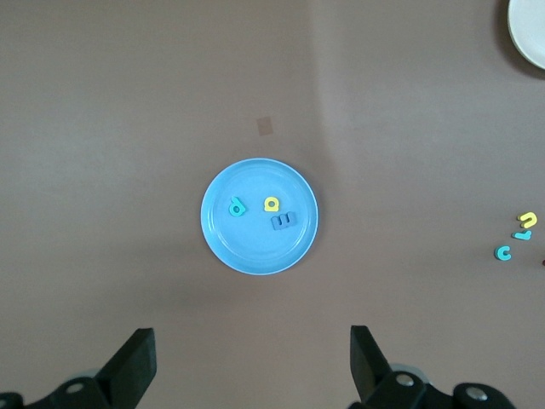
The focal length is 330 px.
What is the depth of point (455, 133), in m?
0.550
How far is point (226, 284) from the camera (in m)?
0.593
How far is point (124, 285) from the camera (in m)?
0.601
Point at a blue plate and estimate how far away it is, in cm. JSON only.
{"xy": [260, 238], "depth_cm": 57.8}
